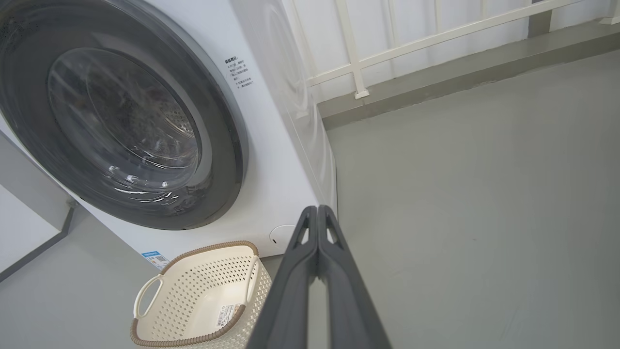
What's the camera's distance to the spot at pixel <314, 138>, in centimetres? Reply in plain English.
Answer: From where the picture was taken, the spot at pixel <314, 138> is about 60.4 cm away.
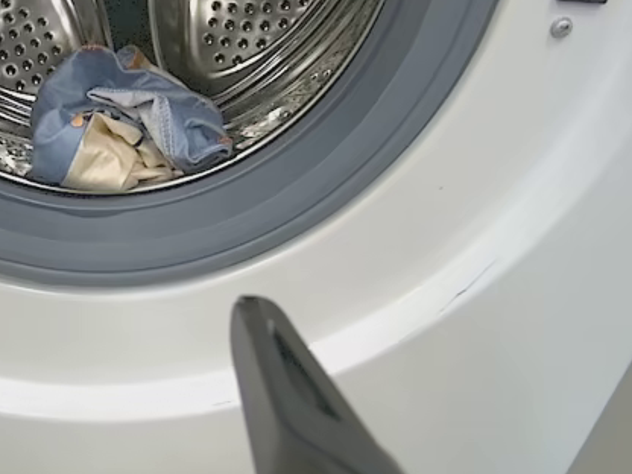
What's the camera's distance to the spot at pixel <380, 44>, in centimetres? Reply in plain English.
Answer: From where the picture was taken, the spot at pixel <380, 44> is about 34.2 cm away.
